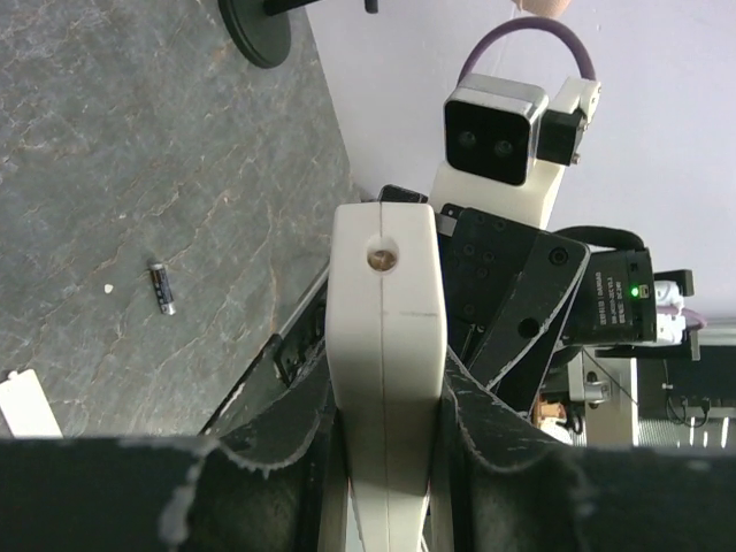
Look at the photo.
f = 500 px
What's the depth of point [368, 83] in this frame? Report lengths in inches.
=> 30 inches or so.
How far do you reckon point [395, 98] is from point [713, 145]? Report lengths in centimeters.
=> It comes to 46 centimeters.
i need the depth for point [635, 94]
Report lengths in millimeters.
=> Close to 649 millimeters.
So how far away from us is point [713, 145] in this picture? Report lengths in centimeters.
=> That's 65 centimeters.
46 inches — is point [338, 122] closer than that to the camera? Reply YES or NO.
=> YES
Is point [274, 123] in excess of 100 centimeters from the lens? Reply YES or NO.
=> NO
